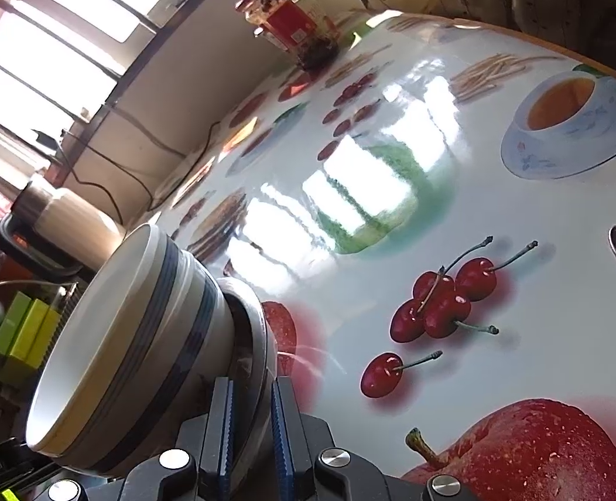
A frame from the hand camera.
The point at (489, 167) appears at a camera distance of 153 mm.
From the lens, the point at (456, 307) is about 127 mm away.
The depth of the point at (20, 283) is 634 mm.
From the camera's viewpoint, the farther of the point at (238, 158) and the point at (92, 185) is the point at (92, 185).
